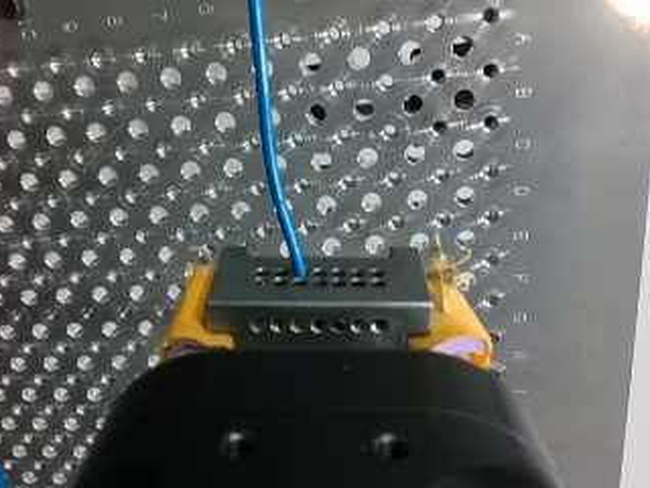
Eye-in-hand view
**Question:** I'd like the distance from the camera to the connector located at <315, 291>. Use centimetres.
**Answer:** 11.8 cm

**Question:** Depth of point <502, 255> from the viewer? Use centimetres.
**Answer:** 29.3 cm

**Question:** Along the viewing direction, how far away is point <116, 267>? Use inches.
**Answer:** 11.9 in

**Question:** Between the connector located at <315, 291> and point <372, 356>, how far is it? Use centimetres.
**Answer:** 3.1 cm

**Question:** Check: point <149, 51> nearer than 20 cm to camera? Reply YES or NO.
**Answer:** NO

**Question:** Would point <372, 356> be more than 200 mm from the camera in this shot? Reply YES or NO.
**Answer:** NO

